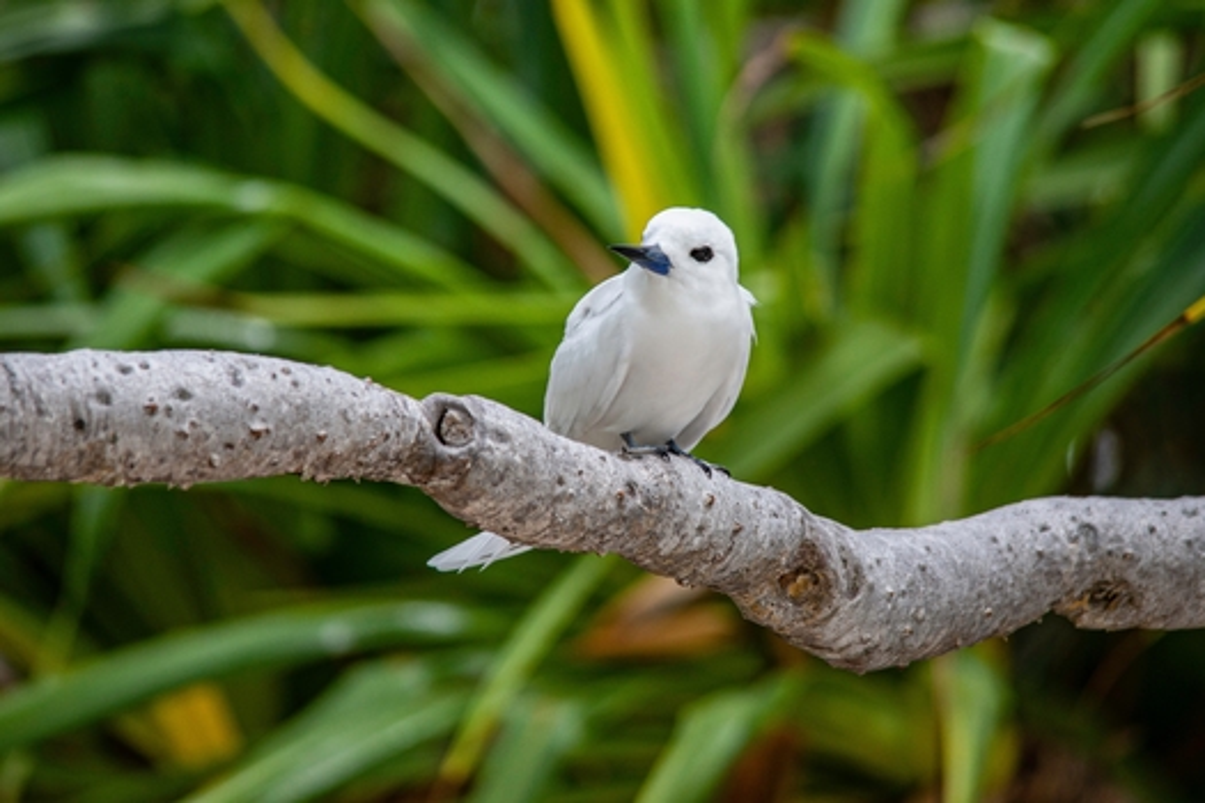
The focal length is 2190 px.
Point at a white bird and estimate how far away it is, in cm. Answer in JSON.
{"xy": [648, 352], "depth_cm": 96.2}
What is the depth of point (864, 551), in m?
0.836
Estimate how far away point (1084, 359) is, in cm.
130.1
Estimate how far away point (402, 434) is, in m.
0.706
